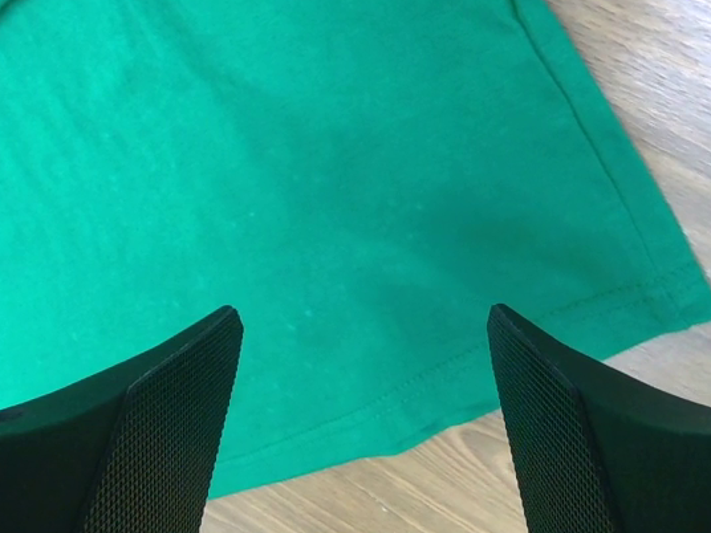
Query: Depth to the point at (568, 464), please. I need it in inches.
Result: Its depth is about 3.4 inches.
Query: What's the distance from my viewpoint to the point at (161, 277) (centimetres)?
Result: It's roughly 25.0 centimetres from the lens.
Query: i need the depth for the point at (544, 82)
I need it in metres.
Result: Its depth is about 0.155 metres.
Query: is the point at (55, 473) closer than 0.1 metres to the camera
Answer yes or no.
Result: yes
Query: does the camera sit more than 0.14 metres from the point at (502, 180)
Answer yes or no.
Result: yes
